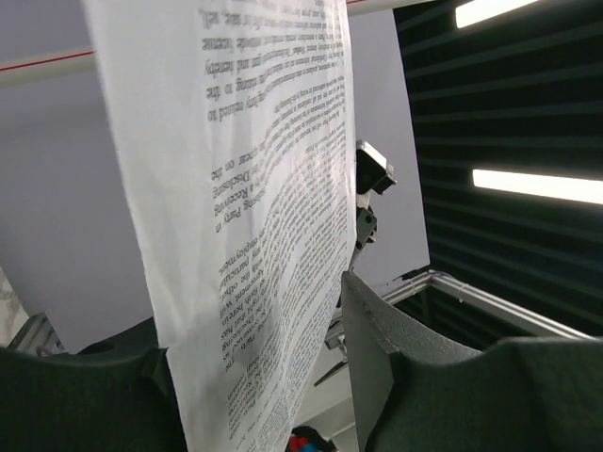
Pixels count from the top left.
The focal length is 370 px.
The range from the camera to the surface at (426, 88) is 256.2 centimeters.
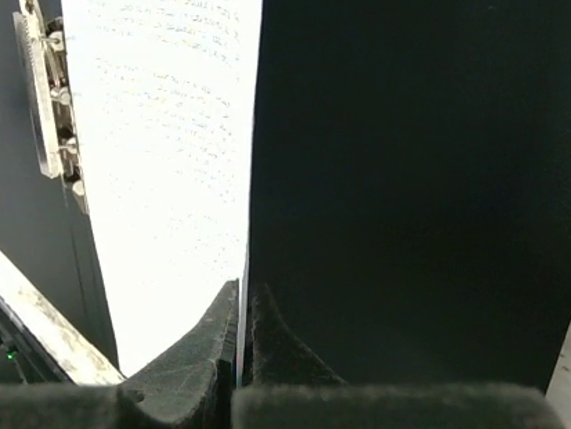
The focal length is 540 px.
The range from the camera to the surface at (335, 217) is 15.3 centimeters.
